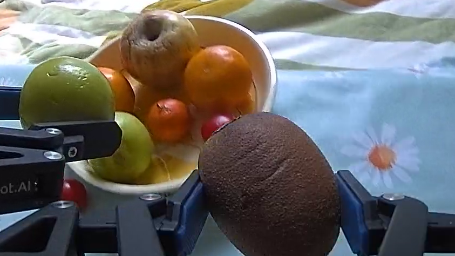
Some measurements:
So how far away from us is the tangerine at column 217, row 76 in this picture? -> about 32.1cm
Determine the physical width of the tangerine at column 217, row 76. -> about 5.6cm
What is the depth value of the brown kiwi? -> about 11.9cm
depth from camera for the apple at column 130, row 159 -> about 28.4cm
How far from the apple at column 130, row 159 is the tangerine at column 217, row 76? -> about 9.5cm
